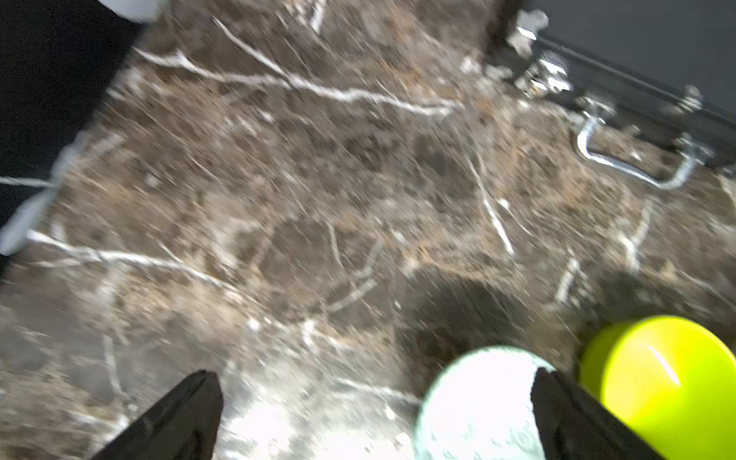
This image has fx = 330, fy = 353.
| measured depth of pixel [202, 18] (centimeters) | 28 |
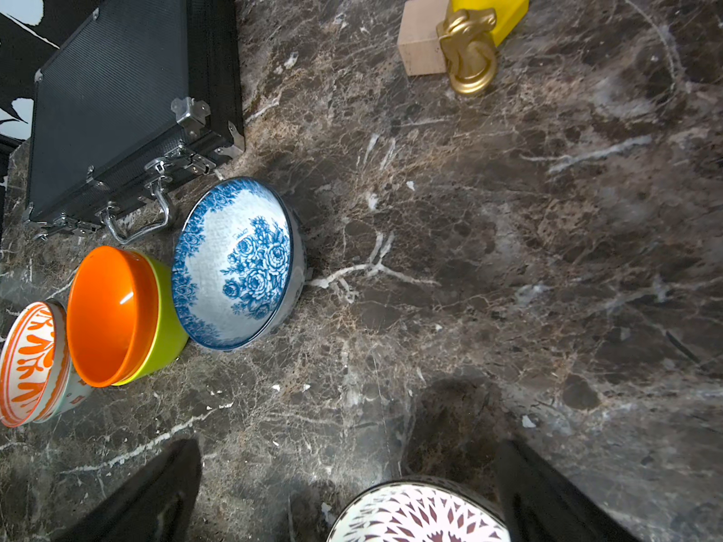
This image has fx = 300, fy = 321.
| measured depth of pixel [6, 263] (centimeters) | 50 |
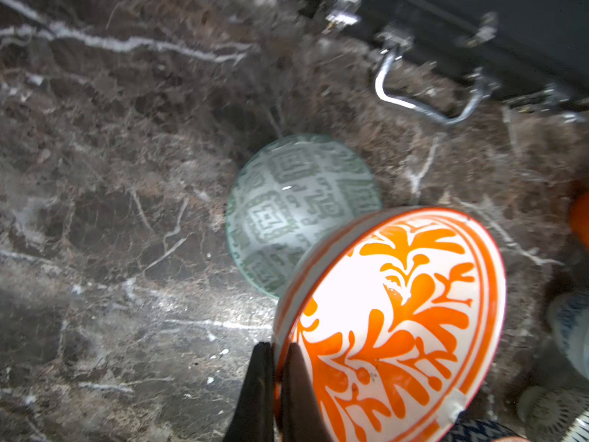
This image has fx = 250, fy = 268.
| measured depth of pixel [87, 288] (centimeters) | 21 |
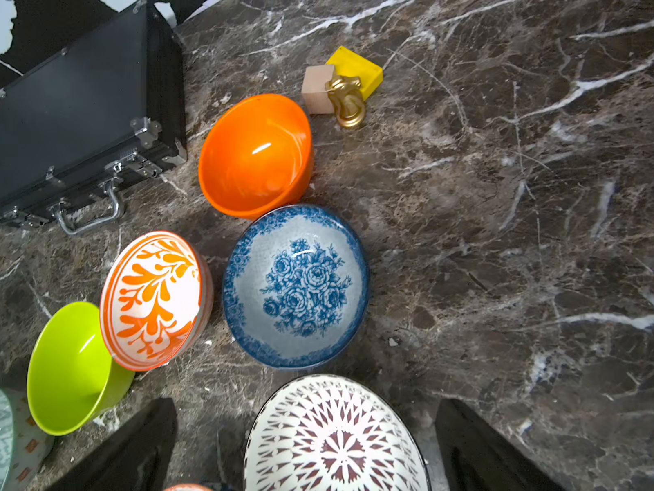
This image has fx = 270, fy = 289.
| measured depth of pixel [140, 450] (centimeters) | 7 |
